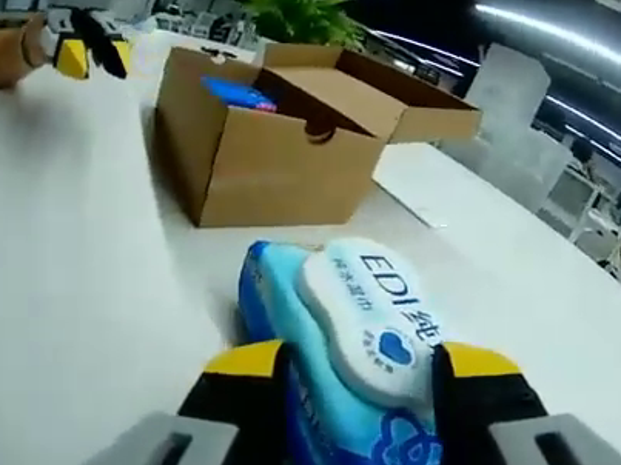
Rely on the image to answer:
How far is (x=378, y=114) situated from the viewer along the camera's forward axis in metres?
0.353

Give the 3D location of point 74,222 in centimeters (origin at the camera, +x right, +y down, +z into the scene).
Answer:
(-16.4, -0.2, 18.0)

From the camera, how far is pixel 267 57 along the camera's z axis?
44.9cm

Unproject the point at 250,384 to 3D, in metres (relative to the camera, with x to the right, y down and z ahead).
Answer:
(-0.018, 0.044, 0.085)

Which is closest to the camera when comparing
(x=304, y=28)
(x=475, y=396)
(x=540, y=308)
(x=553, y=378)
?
(x=475, y=396)

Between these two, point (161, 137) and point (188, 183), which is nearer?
point (188, 183)

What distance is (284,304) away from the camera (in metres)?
0.126

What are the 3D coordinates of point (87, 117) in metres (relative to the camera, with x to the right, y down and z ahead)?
(-0.273, -0.125, 0.301)

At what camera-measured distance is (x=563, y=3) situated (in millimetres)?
1801

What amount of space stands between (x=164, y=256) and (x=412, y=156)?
690mm

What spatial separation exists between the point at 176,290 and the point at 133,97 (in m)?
0.375

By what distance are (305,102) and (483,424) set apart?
38.0 centimetres

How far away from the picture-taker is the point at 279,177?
0.793 feet

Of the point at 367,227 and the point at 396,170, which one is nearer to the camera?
the point at 367,227

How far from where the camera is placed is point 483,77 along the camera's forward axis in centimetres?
430.6

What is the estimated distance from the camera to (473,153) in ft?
3.482

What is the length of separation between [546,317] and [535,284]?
8.5 cm

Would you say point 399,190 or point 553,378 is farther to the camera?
point 399,190

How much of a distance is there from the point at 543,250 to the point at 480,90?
16.677 feet

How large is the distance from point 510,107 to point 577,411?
5.605 m

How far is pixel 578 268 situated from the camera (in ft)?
1.698

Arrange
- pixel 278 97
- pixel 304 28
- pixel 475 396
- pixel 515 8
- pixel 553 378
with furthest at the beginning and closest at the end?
pixel 515 8, pixel 304 28, pixel 278 97, pixel 553 378, pixel 475 396

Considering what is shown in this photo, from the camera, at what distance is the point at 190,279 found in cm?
18.9
